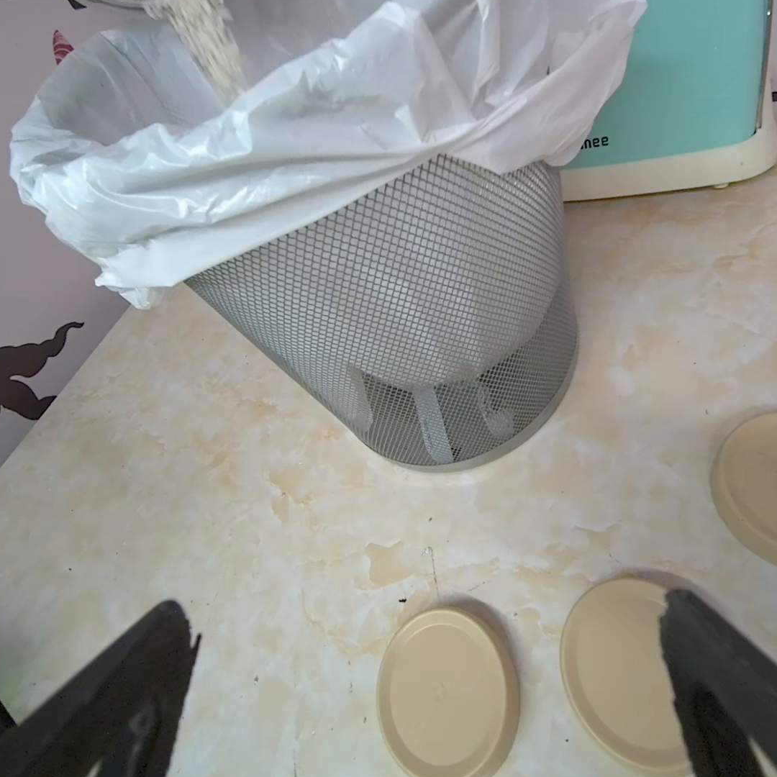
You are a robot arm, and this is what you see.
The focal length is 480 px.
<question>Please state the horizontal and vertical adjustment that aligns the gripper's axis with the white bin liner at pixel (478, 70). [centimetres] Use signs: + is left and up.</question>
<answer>(-1.6, 9.3)</answer>
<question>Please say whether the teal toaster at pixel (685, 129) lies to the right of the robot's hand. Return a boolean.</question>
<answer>True</answer>
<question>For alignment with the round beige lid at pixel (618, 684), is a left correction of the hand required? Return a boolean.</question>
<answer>False</answer>
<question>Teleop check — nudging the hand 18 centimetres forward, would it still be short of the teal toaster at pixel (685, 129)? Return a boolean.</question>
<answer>True</answer>
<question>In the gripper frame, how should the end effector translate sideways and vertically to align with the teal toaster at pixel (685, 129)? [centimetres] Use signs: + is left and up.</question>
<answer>(-20.3, 6.2)</answer>
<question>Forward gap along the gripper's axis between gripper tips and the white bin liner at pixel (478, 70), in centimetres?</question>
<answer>12.0</answer>
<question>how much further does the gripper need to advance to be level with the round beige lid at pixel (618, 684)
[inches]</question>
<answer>3.6</answer>
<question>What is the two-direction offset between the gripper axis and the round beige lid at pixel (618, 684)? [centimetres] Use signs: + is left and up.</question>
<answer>(-9.9, -17.0)</answer>
